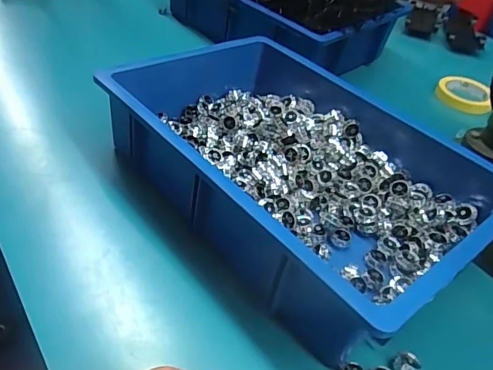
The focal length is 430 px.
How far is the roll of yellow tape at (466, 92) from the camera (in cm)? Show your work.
Edge pixels: (435, 87), (489, 102)
Real span ≈ 11.5 cm
Apparent span = √((489 - 435)² + (102 - 87)²) = 56 px
Depth = focal length · real span / apparent span = 430 · 11.5 / 56 = 88.3 cm
